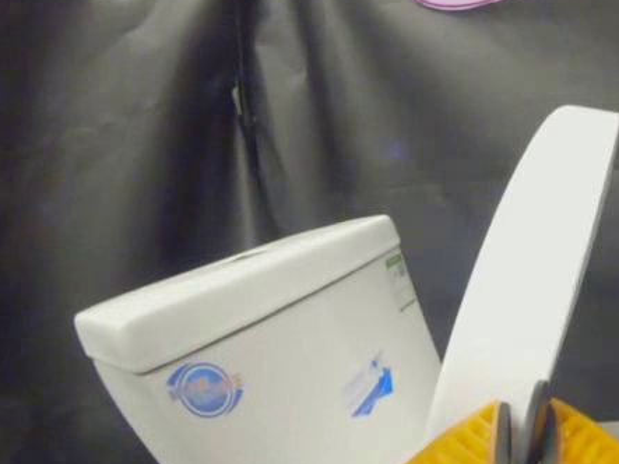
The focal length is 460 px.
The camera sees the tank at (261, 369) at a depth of 12.9 in.
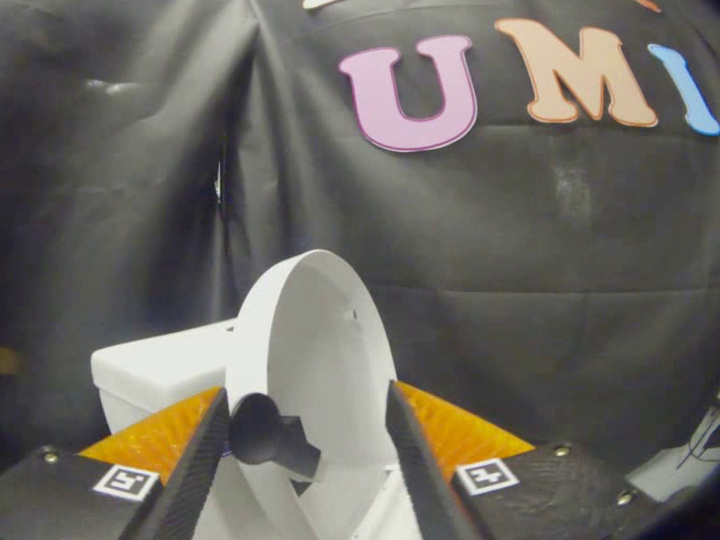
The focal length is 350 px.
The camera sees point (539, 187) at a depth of 25.8 in.
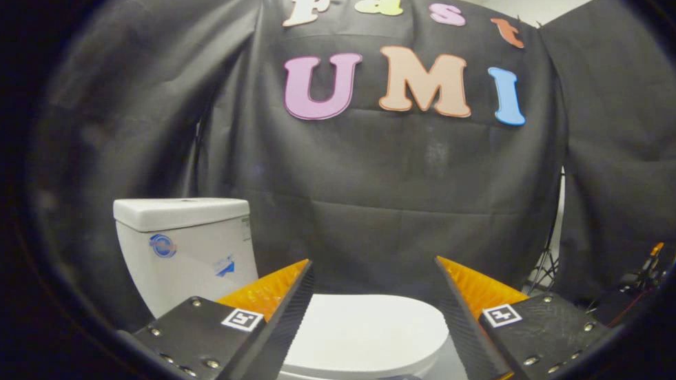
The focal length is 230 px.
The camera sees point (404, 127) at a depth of 30.6 in.
